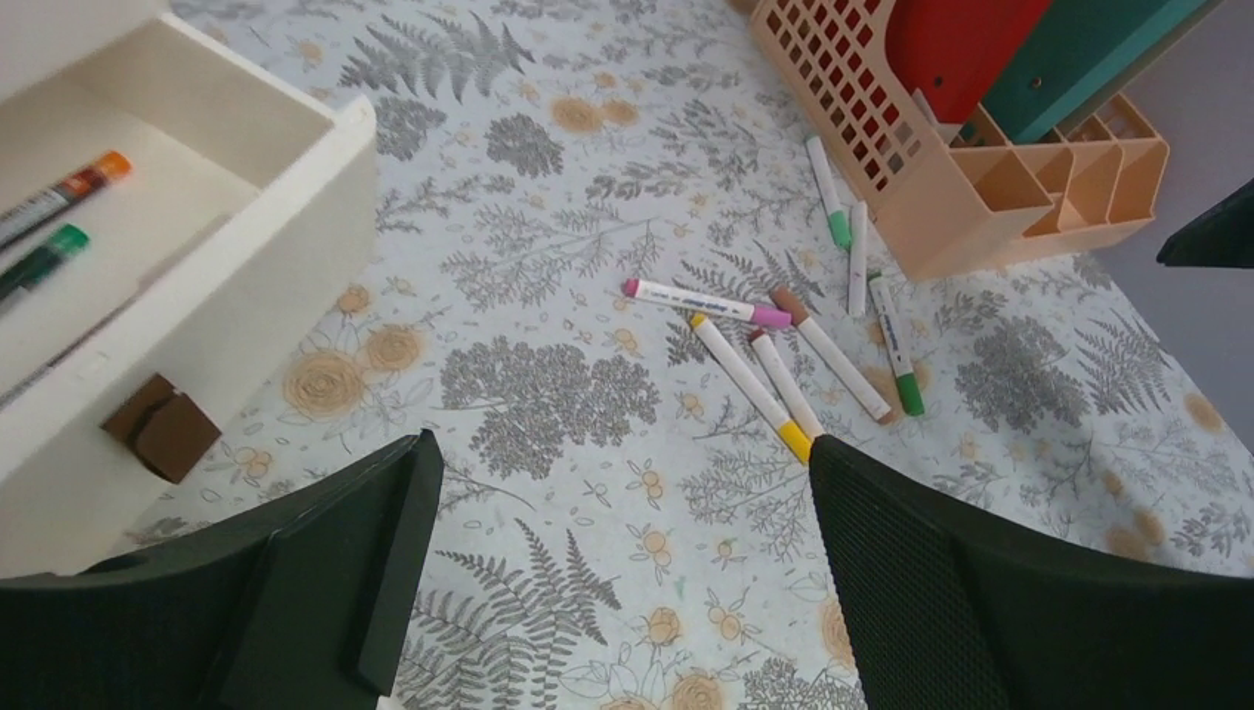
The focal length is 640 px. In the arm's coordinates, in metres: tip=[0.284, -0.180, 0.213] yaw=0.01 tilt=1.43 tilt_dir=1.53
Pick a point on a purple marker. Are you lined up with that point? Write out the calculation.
Purple marker: at (651, 292)
Where the gripper would land, going straight down: (494, 601)
Error right in the picture ≈ 0.081 m
Error up in the picture ≈ 0.199 m
Picture right, in the arm's axes = (cos(yaw), sin(yaw)) = (cos(0.01), sin(0.01)) = (1.000, 0.010)
Picture up, in the arm's axes = (-sin(yaw), cos(yaw)) = (-0.010, 1.000)
Move = error right × picture right + error up × picture up = 0.081 × (1.000, 0.010) + 0.199 × (-0.010, 1.000) = (0.079, 0.200) m
Goal = tip + move = (0.284, -0.180) + (0.079, 0.200) = (0.363, 0.020) m
Distance to move = √(0.079² + 0.200²) = 0.215 m
Lined up (within 0.02 m)? 0.215 ≥ 0.02, so no
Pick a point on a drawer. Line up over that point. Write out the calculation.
Drawer: at (263, 225)
Where the gripper would land, going straight down: (494, 601)
Error right in the picture ≈ -0.106 m
Error up in the picture ≈ 0.083 m
Picture right, in the arm's axes = (cos(yaw), sin(yaw)) = (cos(0.01), sin(0.01)) = (1.000, 0.010)
Picture up, in the arm's axes = (-sin(yaw), cos(yaw)) = (-0.010, 1.000)
Move = error right × picture right + error up × picture up = -0.106 × (1.000, 0.010) + 0.083 × (-0.010, 1.000) = (-0.107, 0.082) m
Goal = tip + move = (0.284, -0.180) + (-0.107, 0.082) = (0.177, -0.098) m
Distance to move = √((-0.107)² + 0.082²) = 0.135 m
Lined up before moving (within 0.02 m)? 0.135 ≥ 0.02, so no
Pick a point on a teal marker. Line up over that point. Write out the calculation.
Teal marker: at (837, 222)
Where the gripper would land, going straight down: (494, 601)
Error right in the picture ≈ 0.248 m
Error up in the picture ≈ 0.313 m
Picture right, in the arm's axes = (cos(yaw), sin(yaw)) = (cos(0.01), sin(0.01)) = (1.000, 0.010)
Picture up, in the arm's axes = (-sin(yaw), cos(yaw)) = (-0.010, 1.000)
Move = error right × picture right + error up × picture up = 0.248 × (1.000, 0.010) + 0.313 × (-0.010, 1.000) = (0.245, 0.315) m
Goal = tip + move = (0.284, -0.180) + (0.245, 0.315) = (0.529, 0.135) m
Distance to move = √(0.245² + 0.315²) = 0.399 m
Lined up before moving (within 0.02 m)? 0.399 ≥ 0.02, so no
